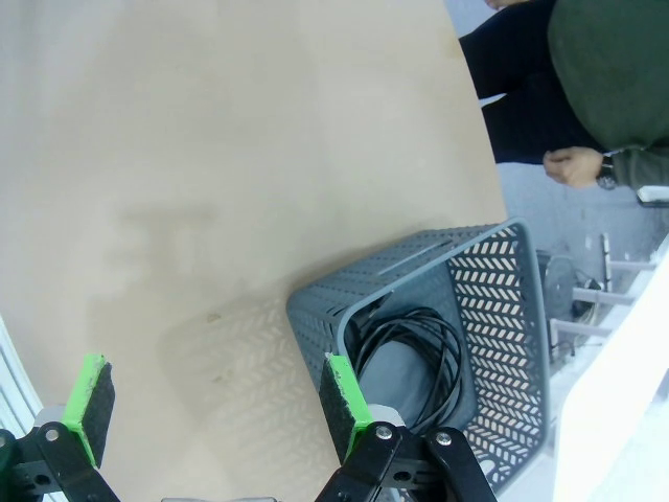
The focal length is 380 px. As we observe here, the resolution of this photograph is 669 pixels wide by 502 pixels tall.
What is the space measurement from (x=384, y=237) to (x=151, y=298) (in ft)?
0.725

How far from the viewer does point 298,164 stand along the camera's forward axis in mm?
339

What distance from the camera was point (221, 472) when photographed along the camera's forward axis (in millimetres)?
339

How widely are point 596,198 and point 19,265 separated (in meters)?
2.266

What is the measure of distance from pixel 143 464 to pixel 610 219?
7.478 ft

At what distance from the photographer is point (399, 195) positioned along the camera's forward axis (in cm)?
34.1

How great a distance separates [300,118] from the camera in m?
0.339

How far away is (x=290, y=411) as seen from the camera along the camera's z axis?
0.341m

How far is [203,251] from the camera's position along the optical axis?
1.110ft

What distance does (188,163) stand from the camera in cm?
33.6

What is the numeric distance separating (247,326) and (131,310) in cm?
11.1

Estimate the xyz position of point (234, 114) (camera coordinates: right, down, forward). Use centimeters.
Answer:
(-8.9, -14.1, 33.8)

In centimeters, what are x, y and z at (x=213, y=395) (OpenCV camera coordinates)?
(-11.0, 12.7, 34.0)

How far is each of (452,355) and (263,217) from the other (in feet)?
0.810

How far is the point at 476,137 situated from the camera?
0.341m

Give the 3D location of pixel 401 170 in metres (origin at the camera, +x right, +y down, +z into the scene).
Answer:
(0.068, -0.085, 0.340)

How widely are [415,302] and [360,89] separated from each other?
0.217 meters

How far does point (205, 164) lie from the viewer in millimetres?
337
